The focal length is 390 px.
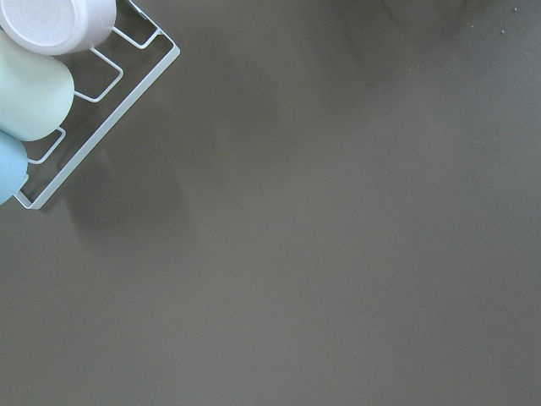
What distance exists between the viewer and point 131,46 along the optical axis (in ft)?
1.33

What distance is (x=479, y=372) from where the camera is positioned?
34.0cm

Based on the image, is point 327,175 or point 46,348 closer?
point 327,175

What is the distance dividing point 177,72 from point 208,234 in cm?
16.9

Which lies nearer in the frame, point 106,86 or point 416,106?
point 416,106

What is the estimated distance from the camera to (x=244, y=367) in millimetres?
372

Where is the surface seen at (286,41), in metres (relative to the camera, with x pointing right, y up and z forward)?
(0.015, 0.161, 0.387)

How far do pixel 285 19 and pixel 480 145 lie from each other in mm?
221

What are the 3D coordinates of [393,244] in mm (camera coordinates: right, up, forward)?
(112, -36, 358)

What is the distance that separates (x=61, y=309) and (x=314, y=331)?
0.852 feet

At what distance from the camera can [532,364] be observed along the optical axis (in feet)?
1.10

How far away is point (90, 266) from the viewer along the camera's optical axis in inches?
15.83

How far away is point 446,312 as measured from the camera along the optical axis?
34.7cm

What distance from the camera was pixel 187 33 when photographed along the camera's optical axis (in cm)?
40.2

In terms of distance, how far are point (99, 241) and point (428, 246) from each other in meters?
0.32

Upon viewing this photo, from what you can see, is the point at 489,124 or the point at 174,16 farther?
the point at 174,16

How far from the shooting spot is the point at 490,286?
342 millimetres

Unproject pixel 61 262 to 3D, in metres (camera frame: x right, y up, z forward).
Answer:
(-0.217, -0.060, 0.407)

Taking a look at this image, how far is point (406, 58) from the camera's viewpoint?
36.8 centimetres

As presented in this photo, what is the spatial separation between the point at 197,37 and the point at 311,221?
0.722 feet

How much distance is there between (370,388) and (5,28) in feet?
1.32
